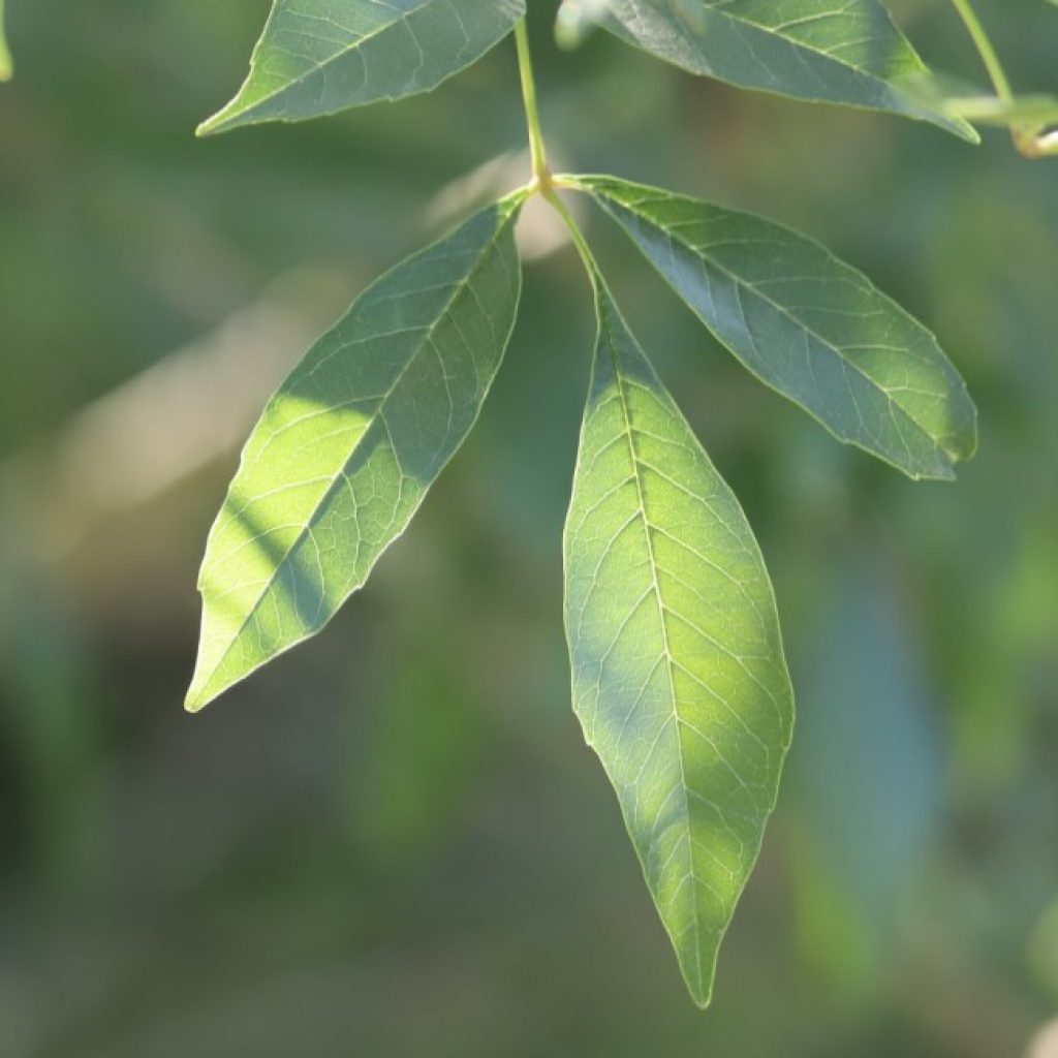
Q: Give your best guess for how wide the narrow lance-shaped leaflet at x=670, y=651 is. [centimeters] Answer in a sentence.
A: The narrow lance-shaped leaflet at x=670, y=651 measures 2.0 cm across.
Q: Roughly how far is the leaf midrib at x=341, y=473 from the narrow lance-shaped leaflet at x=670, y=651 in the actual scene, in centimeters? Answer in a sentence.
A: The straight-line distance between the leaf midrib at x=341, y=473 and the narrow lance-shaped leaflet at x=670, y=651 is 3.7 cm.
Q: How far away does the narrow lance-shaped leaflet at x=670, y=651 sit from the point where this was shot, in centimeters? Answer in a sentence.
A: Looking through the camera, the narrow lance-shaped leaflet at x=670, y=651 is about 28.9 cm away.
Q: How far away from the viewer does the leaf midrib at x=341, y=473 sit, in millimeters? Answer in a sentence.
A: The leaf midrib at x=341, y=473 lies at roughly 289 mm from the camera.
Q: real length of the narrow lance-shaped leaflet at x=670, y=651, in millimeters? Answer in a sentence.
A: The true length of the narrow lance-shaped leaflet at x=670, y=651, not its pixel size, is 72 mm.
